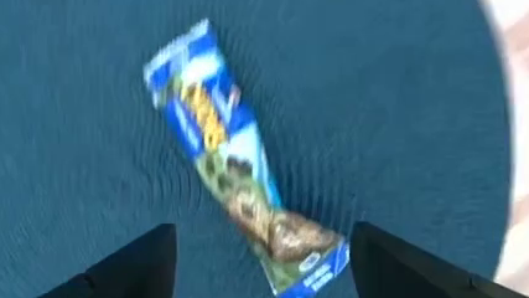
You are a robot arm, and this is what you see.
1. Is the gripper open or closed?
It is open.
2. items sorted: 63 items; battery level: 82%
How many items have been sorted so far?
63 items have been sorted so far.
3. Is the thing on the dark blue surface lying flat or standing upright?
It is lying flat.
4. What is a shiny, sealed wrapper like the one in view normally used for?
It is normally used to hold a packaged item, such as a snack, and keep it protected.
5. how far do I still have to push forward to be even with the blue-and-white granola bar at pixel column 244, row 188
0.081 m in the pointing direction.
